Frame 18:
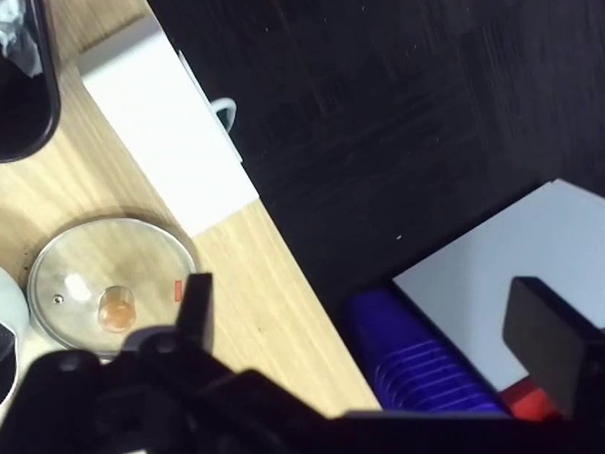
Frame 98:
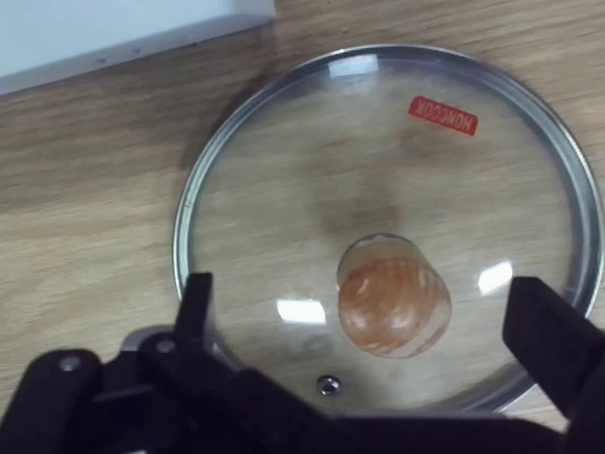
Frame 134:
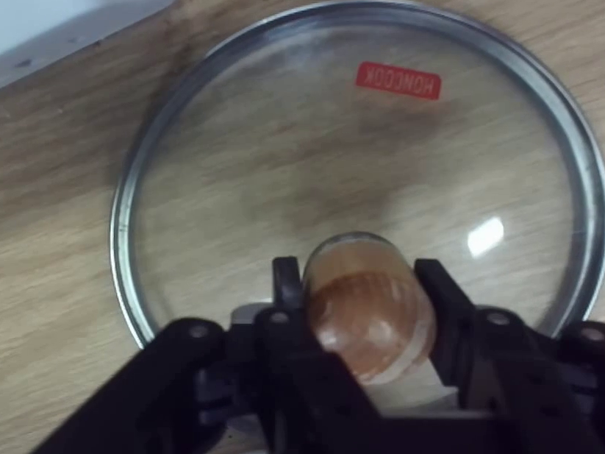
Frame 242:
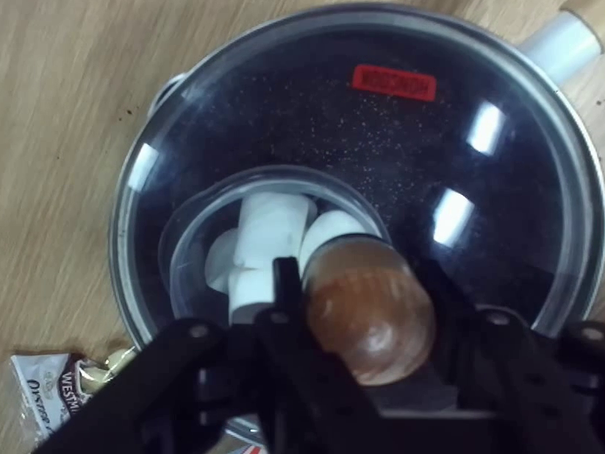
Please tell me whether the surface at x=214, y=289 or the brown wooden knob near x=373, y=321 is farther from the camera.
The surface at x=214, y=289 is farther.
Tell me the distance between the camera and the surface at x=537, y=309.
Roughly 197 mm from the viewpoint.
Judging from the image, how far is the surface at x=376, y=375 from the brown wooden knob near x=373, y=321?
roughly 15 mm
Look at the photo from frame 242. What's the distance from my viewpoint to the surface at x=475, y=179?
189 mm from the camera.
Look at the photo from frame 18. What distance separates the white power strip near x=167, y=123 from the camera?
I'd say 443 mm.
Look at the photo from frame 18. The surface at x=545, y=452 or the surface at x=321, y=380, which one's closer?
The surface at x=545, y=452.
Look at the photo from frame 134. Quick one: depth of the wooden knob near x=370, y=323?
That's 135 mm.
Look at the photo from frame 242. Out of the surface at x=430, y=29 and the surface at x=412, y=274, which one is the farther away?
Farther: the surface at x=430, y=29
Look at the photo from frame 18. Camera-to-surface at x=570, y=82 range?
Approximately 1448 mm.
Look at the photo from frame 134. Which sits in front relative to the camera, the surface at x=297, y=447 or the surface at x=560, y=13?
Should be the surface at x=297, y=447.
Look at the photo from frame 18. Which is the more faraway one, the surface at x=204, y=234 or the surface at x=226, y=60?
The surface at x=226, y=60 lies farther out.
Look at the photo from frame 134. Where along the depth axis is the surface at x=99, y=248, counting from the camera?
I'd say 207 mm.
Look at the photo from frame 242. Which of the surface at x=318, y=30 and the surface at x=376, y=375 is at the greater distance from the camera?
The more distant is the surface at x=318, y=30.
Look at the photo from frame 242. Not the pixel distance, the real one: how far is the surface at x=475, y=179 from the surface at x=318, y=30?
I get 73 mm.
